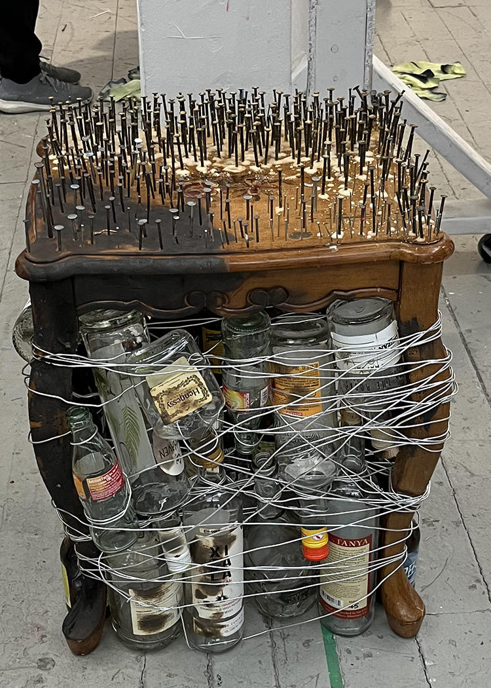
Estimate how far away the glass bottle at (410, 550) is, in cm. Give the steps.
Opposite edges: (417, 515), (409, 582)
Physical size ≈ 11.5 cm
Size in the image = √((417 - 409)² + (582 - 515)²) = 67 px
Focal length ≈ 890 px
Distance from the camera = focal length · physical size / size in the image = 890 · 11.5 / 67 = 152.8 cm
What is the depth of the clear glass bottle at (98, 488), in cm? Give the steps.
Opposite edges: (74, 407), (122, 551)
Physical size ≈ 22.1 cm
Size in the image = √((122 - 74)² + (551 - 407)²) = 152 px
Distance from the camera = focal length · physical size / size in the image = 890 · 22.1 / 152 = 129.4 cm
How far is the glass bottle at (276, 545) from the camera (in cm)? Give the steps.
Opposite edges: (254, 452), (311, 607)
Physical size ≈ 27.7 cm
Size in the image = √((311 - 254)² + (607 - 452)²) = 165 px
Distance from the camera = focal length · physical size / size in the image = 890 · 27.7 / 165 = 149.4 cm
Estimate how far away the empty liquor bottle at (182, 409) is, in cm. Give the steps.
Opposite edges: (156, 339), (185, 502)
Physical size ≈ 23.3 cm
Size in the image = √((185 - 156)² + (502 - 339)²) = 166 px
Distance from the camera = focal length · physical size / size in the image = 890 · 23.3 / 166 = 124.9 cm
